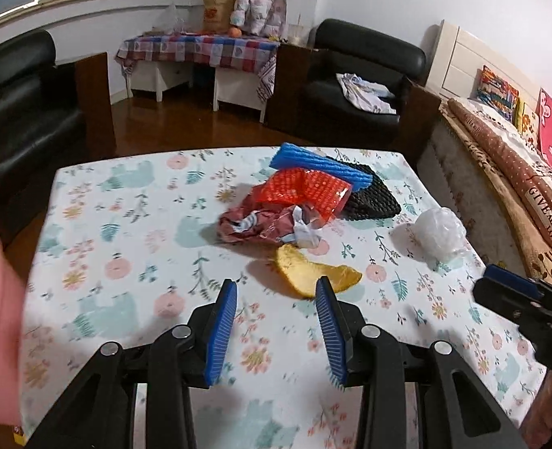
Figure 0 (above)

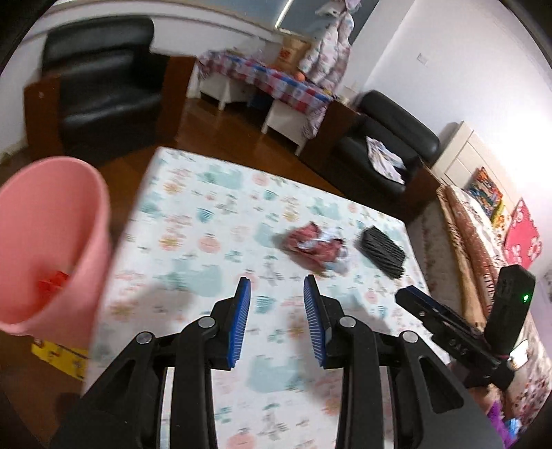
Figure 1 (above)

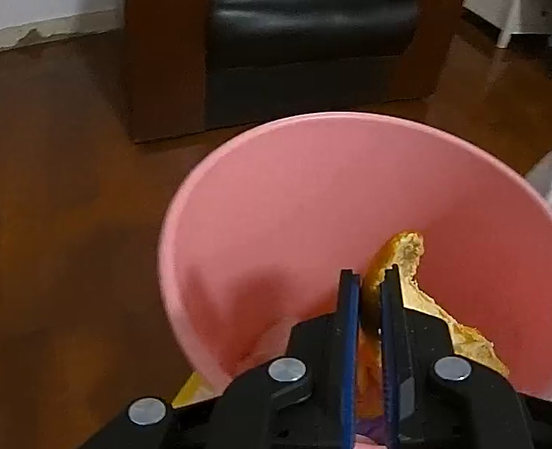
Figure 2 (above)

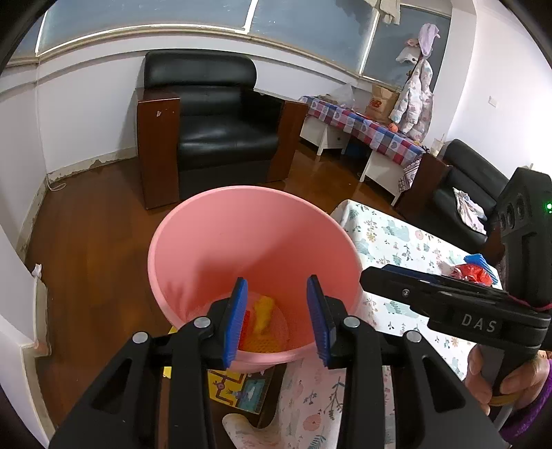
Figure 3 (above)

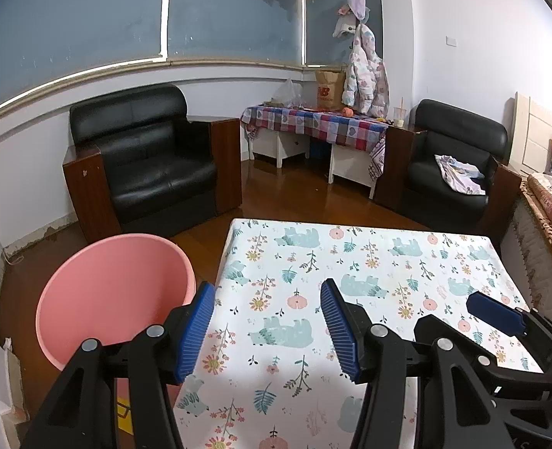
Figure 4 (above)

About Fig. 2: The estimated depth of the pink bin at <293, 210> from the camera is 32 centimetres.
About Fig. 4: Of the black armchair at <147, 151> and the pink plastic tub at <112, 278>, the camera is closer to the pink plastic tub.
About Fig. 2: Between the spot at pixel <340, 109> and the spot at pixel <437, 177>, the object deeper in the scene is the spot at pixel <340, 109>.
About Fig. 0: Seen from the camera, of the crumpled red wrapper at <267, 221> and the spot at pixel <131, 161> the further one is the spot at pixel <131, 161>.
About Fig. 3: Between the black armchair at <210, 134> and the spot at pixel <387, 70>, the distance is 220 centimetres.
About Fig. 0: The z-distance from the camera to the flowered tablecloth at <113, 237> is 19 centimetres.
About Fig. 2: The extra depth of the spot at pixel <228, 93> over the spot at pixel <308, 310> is 62 centimetres.
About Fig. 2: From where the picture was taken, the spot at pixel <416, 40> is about 111 centimetres away.
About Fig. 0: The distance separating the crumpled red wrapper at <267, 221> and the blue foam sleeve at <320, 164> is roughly 7 centimetres.
